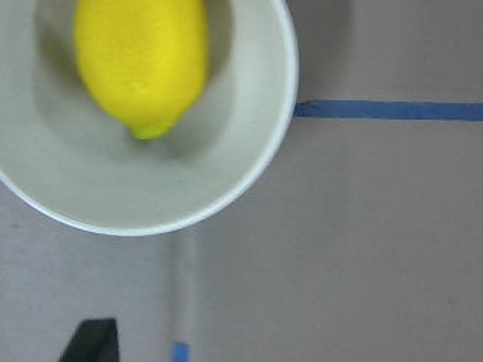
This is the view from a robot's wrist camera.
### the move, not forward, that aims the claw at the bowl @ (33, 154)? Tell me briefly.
Approximately 13.2 cm left and 0.3 cm up.

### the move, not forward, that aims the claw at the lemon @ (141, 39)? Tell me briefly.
Approximately 7.5 cm left and 6.0 cm up.

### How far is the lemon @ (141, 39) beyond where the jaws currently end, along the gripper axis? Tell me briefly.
Estimated 17.1 cm.

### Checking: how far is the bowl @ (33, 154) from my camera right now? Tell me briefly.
Roughly 34.2 cm from the viewpoint.

